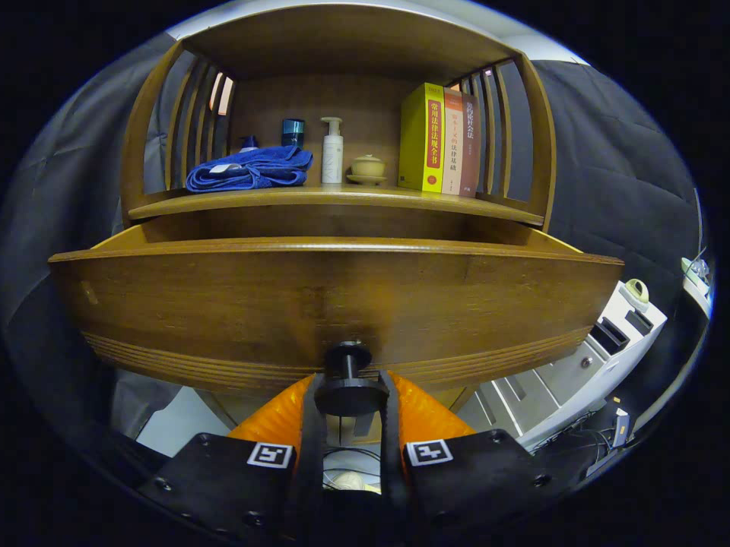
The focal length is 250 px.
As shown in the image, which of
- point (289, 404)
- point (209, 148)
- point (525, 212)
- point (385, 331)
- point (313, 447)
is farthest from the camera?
point (209, 148)

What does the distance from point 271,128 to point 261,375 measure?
2.143 ft

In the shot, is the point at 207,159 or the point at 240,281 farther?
the point at 207,159

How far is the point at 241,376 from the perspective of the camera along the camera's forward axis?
140mm

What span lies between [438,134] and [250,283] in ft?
1.56

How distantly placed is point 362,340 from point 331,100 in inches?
26.26

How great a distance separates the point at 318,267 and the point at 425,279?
0.05 meters

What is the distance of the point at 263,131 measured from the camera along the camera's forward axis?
0.51 m

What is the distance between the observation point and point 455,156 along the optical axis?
1.399 feet

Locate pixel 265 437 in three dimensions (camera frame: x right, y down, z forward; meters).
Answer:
(-0.038, 0.073, 0.070)

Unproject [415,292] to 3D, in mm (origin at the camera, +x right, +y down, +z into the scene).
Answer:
(27, 11, 128)

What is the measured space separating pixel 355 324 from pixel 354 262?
0.04 m

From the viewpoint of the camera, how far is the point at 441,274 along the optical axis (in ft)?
0.41

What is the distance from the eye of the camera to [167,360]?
0.13 m

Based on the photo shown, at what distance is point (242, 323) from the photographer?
0.12 metres

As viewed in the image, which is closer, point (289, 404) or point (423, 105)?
point (289, 404)

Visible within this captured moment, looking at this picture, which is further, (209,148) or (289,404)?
(209,148)

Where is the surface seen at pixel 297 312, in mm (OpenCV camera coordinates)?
(-35, 23, 125)

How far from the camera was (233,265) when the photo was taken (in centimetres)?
10.9

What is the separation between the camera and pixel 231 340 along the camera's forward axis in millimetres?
128

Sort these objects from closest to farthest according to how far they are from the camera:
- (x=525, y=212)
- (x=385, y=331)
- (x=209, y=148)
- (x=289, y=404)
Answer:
(x=289, y=404) → (x=385, y=331) → (x=525, y=212) → (x=209, y=148)

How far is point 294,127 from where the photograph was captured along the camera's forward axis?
1.606ft

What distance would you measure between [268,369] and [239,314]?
0.05m
